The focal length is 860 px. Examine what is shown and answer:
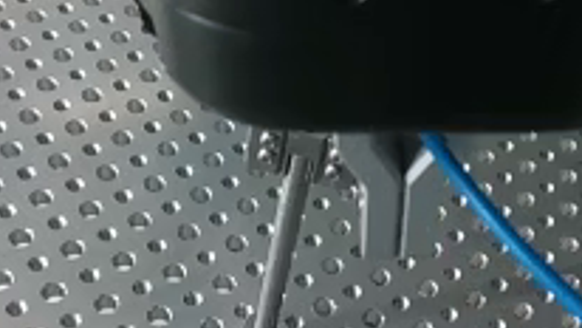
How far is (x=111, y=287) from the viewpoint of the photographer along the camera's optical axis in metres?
0.329

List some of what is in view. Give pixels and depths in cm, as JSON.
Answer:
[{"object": "upright post", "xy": [283, 255], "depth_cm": 27.4}]

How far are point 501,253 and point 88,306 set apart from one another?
17.0cm

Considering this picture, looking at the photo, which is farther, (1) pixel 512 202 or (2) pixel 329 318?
(1) pixel 512 202

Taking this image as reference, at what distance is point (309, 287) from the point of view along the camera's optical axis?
0.340 m

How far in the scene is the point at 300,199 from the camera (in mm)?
250

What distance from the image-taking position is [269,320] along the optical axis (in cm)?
30.4

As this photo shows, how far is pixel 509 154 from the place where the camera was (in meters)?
0.399

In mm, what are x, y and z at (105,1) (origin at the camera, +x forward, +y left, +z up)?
(428, 90, 79)

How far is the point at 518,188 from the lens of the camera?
386mm

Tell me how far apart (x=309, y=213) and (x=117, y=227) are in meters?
0.079

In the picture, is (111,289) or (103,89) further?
(103,89)

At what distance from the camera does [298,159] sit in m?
0.234

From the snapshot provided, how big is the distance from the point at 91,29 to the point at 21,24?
0.032m

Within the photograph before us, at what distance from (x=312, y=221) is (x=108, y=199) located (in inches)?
3.30

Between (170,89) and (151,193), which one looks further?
(170,89)

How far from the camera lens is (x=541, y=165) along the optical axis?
0.398 metres

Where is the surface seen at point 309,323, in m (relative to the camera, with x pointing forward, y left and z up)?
(0.329, -0.007, -0.062)
